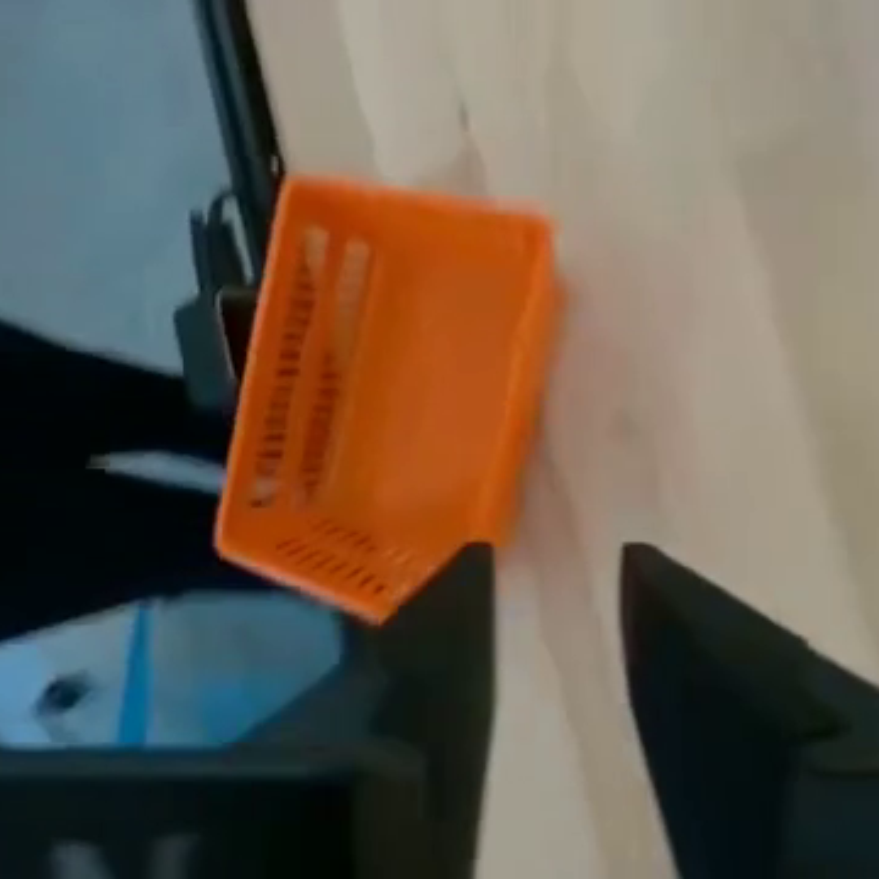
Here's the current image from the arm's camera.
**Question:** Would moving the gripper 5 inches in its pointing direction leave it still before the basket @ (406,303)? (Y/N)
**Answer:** Y

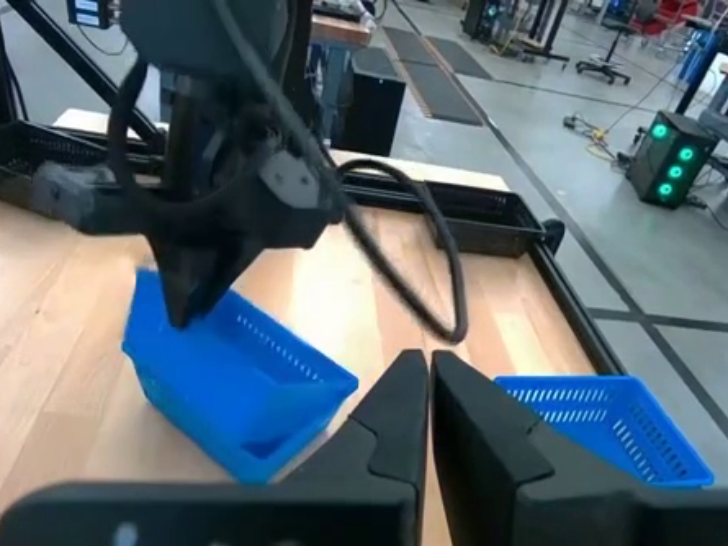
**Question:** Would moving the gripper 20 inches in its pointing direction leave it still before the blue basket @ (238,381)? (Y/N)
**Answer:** N

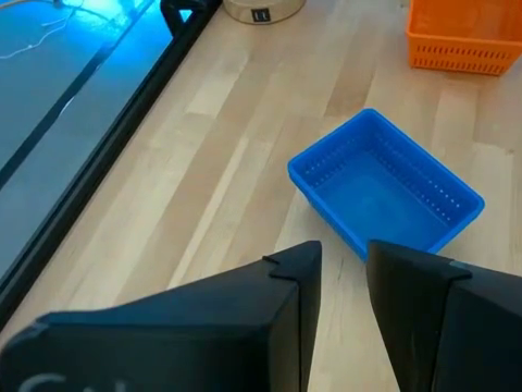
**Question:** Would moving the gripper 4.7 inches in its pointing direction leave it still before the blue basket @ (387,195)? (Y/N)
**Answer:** Y

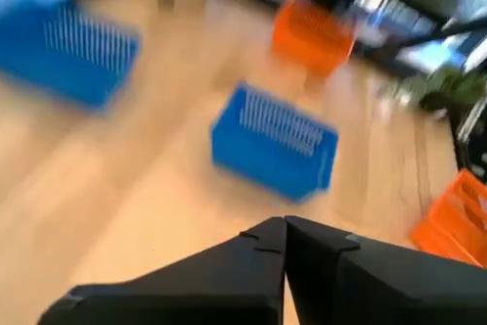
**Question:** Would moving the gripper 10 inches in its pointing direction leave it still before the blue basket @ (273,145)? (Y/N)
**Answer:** Y

